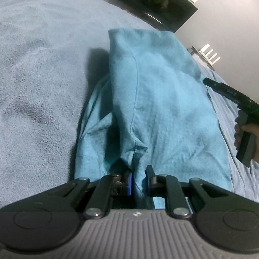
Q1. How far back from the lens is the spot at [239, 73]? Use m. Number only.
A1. 1.785

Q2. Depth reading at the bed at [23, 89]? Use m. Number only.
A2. 0.168

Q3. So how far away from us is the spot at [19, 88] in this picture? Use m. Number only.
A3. 0.163

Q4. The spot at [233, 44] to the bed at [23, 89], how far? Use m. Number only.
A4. 2.400

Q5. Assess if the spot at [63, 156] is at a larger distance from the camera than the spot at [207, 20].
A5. no

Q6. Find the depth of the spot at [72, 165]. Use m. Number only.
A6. 0.162

